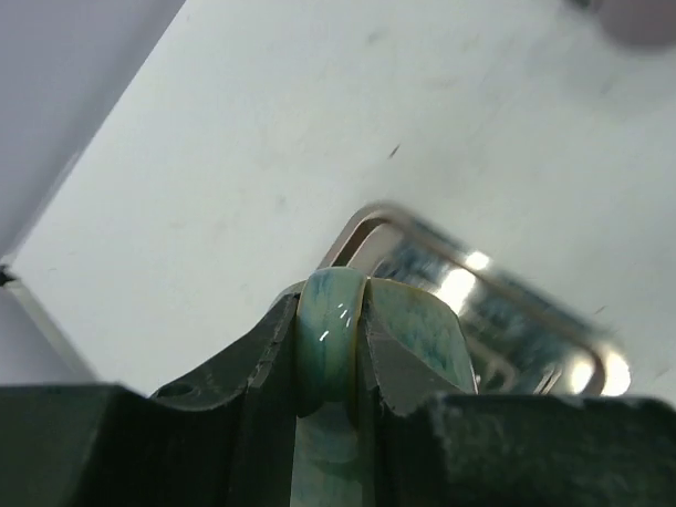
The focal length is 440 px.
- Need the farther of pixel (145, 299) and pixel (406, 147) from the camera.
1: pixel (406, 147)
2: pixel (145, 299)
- 2: pixel (145, 299)
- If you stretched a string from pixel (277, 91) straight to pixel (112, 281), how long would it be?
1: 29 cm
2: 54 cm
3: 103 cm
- 1: 29 cm
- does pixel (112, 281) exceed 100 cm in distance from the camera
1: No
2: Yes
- 1: No
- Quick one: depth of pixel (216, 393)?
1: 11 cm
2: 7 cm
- 2: 7 cm
